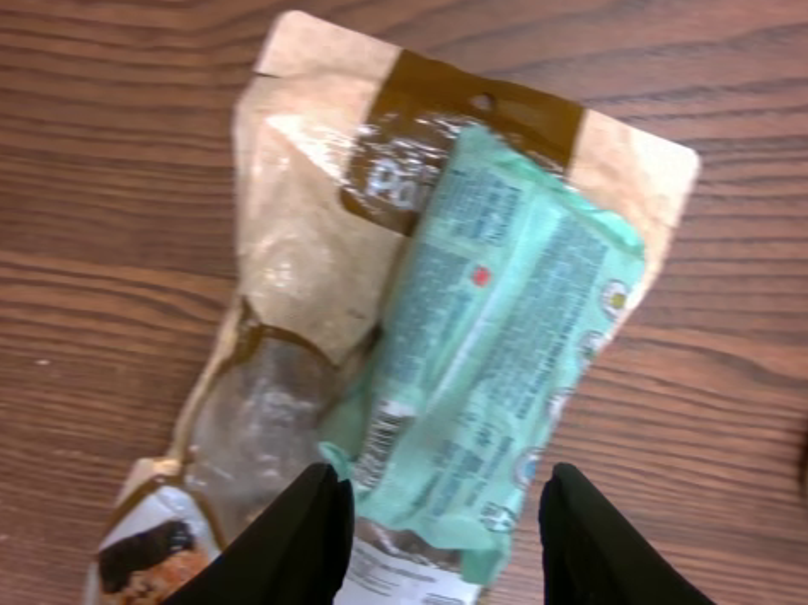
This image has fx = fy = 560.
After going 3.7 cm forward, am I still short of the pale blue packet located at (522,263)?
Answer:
Yes.
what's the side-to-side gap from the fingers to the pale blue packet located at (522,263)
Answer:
Right 27 mm.
